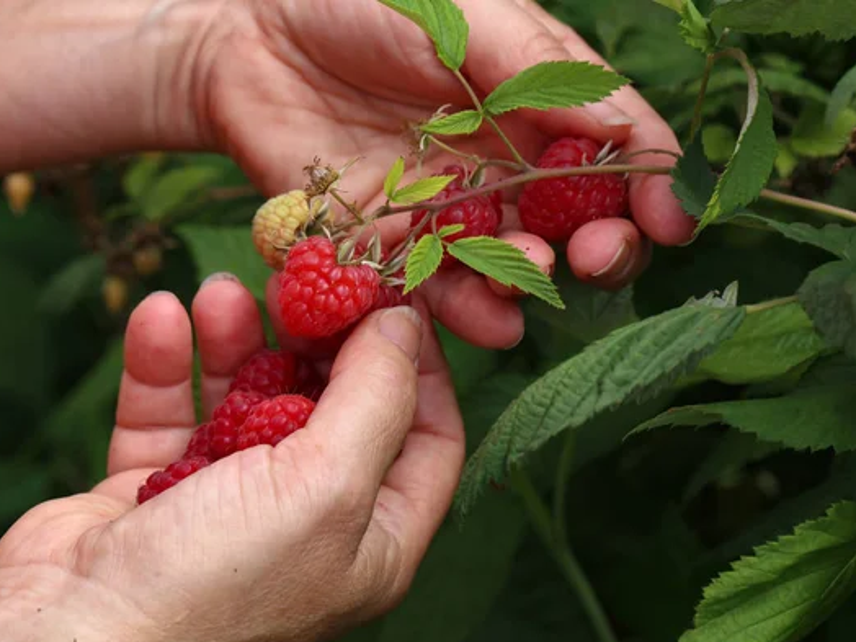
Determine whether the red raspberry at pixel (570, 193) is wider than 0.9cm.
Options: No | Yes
Yes
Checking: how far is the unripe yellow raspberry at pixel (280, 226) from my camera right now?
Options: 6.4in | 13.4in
13.4in
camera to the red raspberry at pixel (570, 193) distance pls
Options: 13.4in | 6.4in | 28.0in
13.4in
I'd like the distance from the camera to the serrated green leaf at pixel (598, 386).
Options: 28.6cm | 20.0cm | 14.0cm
28.6cm
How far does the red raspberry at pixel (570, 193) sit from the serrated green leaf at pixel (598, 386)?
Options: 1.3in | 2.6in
2.6in
